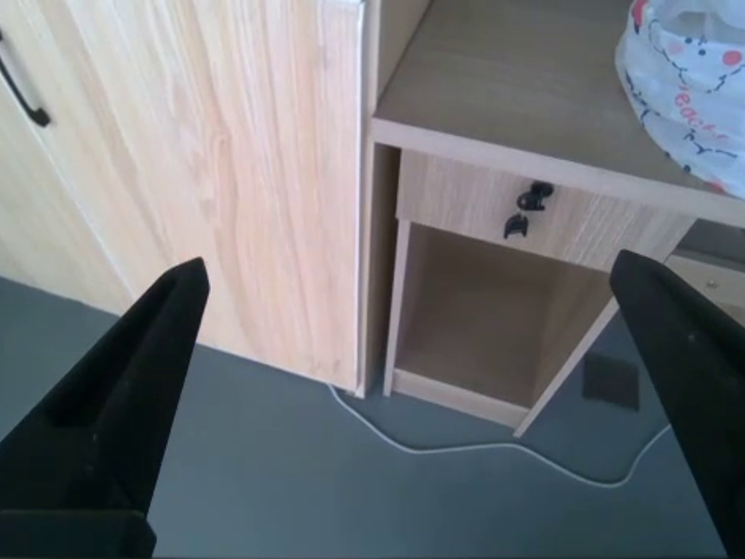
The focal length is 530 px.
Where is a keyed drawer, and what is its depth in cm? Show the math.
Pixel: (459, 197)
Opposite edges: (401, 183), (671, 249)
Span in the image = sqrt((671 - 401)^2 + (249 - 183)^2) = 278 px
Physical span ≈ 28.8 cm
Depth = focal length * physical span / span in the image = 530 * 28.8 / 278 = 54.9 cm
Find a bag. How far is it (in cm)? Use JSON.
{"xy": [741, 68], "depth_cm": 38.3}
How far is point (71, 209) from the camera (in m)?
0.801
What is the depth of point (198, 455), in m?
1.017
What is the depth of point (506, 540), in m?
0.972
